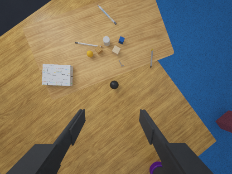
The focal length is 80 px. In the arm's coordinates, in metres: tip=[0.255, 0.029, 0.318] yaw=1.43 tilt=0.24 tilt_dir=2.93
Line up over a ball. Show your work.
Ball: pixel (114, 84)
Where the gripper would land: (112, 94)
Error right in the image ≈ 0.010 m
Error up in the image ≈ 0.050 m
Image right, in the arm's axes = (cos(yaw), sin(yaw)) = (cos(1.43), sin(1.43)) = (0.140, 0.990)
Image up, in the arm's axes = (-sin(yaw), cos(yaw)) = (-0.990, 0.140)
Move = error right × image right + error up × image up = 0.010 × (0.140, 0.990) + 0.050 × (-0.990, 0.140) = (-0.048, 0.017) m
Goal = tip + move = (0.255, 0.029) + (-0.048, 0.017) = (0.207, 0.046) m
Length of the move = √((-0.048)² + 0.017²) = 0.051 m
Lined up before moving (within 0.02 m)? 0.051 ≥ 0.02, so no
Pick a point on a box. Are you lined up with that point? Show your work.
Box: pixel (57, 74)
Where the gripper would land: (112, 94)
Error right in the image ≈ -0.251 m
Error up in the image ≈ 0.093 m
Image right, in the arm's axes = (cos(yaw), sin(yaw)) = (cos(1.43), sin(1.43)) = (0.140, 0.990)
Image up, in the arm's axes = (-sin(yaw), cos(yaw)) = (-0.990, 0.140)
Move = error right × image right + error up × image up = -0.251 × (0.140, 0.990) + 0.093 × (-0.990, 0.140) = (-0.127, -0.235) m
Goal = tip + move = (0.255, 0.029) + (-0.127, -0.235) = (0.128, -0.206) m
Length of the move = √((-0.127)² + (-0.235)²) = 0.267 m
Lined up (within 0.02 m)? 0.267 ≥ 0.02, so no
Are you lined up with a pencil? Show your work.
Pencil: pixel (87, 44)
Where the gripper would land: (112, 94)
Error right in the image ≈ -0.121 m
Error up in the image ≈ 0.245 m
Image right, in the arm's axes = (cos(yaw), sin(yaw)) = (cos(1.43), sin(1.43)) = (0.140, 0.990)
Image up, in the arm's axes = (-sin(yaw), cos(yaw)) = (-0.990, 0.140)
Move = error right × image right + error up × image up = -0.121 × (0.140, 0.990) + 0.245 × (-0.990, 0.140) = (-0.259, -0.085) m
Goal = tip + move = (0.255, 0.029) + (-0.259, -0.085) = (-0.004, -0.056) m
Length of the move = √((-0.259)² + (-0.085)²) = 0.273 m
Lined up (within 0.02 m)? 0.273 ≥ 0.02, so no
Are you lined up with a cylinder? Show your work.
Cylinder: pixel (106, 41)
Where the gripper would land: (112, 94)
Error right in the image ≈ -0.027 m
Error up in the image ≈ 0.252 m
Image right, in the arm's axes = (cos(yaw), sin(yaw)) = (cos(1.43), sin(1.43)) = (0.140, 0.990)
Image up, in the arm's axes = (-sin(yaw), cos(yaw)) = (-0.990, 0.140)
Move = error right × image right + error up × image up = -0.027 × (0.140, 0.990) + 0.252 × (-0.990, 0.140) = (-0.253, 0.009) m
Goal = tip + move = (0.255, 0.029) + (-0.253, 0.009) = (0.002, 0.038) m
Length of the move = √((-0.253)² + 0.009²) = 0.253 m
Lined up (within 0.02 m)? 0.253 ≥ 0.02, so no
